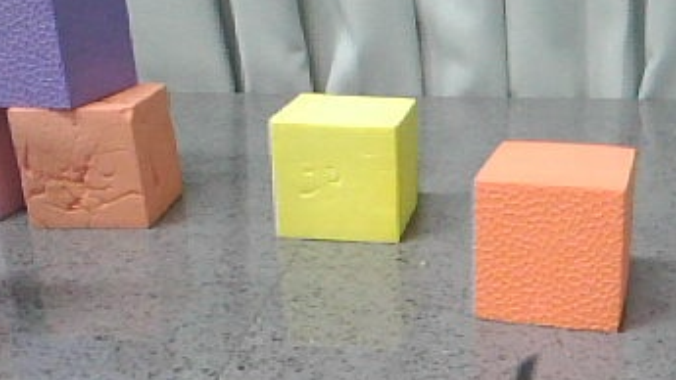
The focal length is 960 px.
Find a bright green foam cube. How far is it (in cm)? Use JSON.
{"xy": [343, 147], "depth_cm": 46.0}
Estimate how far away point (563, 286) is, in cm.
38.1
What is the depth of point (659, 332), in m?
0.38
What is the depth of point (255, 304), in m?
0.41
